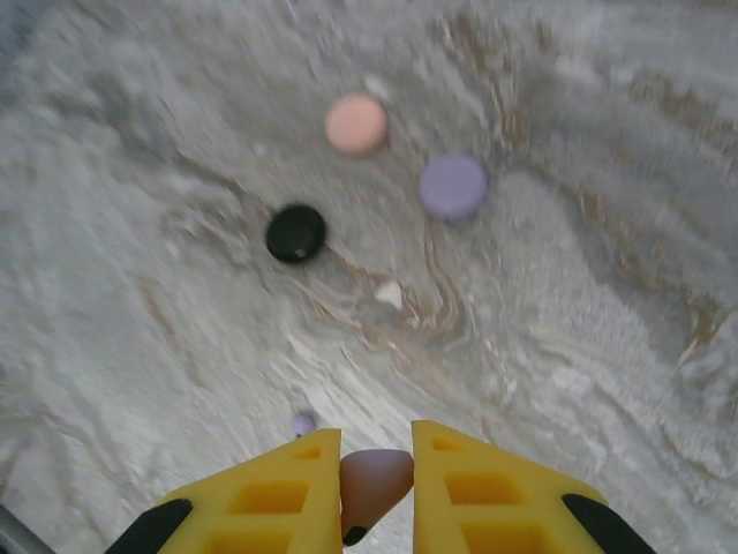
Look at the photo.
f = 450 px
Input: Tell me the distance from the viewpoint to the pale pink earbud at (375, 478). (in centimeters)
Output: 9.3
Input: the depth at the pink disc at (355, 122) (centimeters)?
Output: 35.5
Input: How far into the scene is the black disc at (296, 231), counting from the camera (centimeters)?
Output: 34.4
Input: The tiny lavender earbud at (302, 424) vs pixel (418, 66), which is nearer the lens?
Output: tiny lavender earbud at (302, 424)
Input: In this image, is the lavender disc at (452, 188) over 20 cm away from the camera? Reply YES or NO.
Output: YES
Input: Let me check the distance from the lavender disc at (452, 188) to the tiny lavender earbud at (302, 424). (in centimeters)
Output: 19.9
